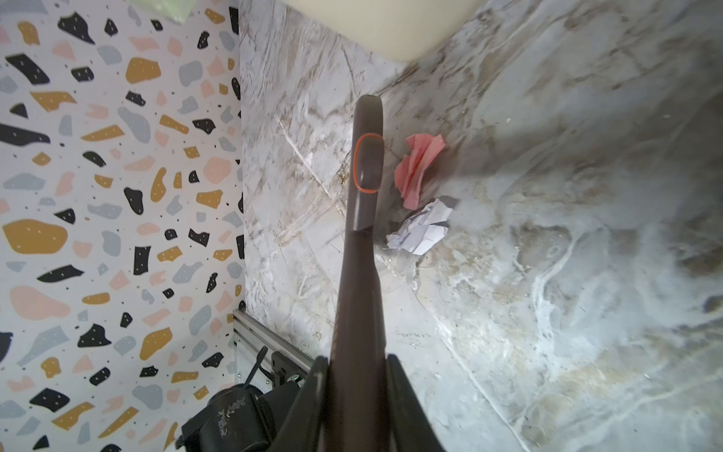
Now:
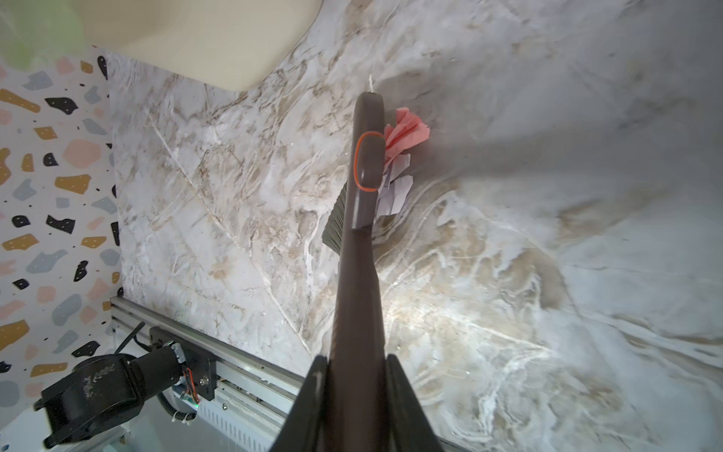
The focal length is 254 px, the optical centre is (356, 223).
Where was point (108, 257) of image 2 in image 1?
[233, 269]
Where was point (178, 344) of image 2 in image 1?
[304, 381]
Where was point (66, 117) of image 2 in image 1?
[206, 137]
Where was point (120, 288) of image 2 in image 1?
[241, 301]
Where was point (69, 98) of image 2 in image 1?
[209, 118]
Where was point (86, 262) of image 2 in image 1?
[216, 274]
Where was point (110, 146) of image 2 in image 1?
[238, 162]
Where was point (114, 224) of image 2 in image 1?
[240, 237]
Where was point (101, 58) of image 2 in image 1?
[234, 79]
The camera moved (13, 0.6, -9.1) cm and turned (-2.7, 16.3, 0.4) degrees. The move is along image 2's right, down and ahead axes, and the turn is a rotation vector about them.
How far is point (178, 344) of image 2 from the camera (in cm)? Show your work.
In image 1: (304, 381)
Lens distortion: small, but non-square pixels can throw off triangulation
Estimated depth ≈ 43.5 cm
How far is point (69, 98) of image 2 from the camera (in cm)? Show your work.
In image 1: (209, 118)
Lens distortion: small
Without the rotation = (209, 118) rotated by (2.7, -16.3, -0.4) degrees = (83, 76)
Parallax in y = 76 - 98 = -22 px
Pixels from centre = 76 - 223 = -147 px
Depth = (focal length * move down - pixels from centre * move ahead) / parallax = (254 * 0.6 - (-147) * (-9.1)) / (-22) = (152.4 - 1337.7) / (-22) = -1185.3 / (-22) = 53.9 cm
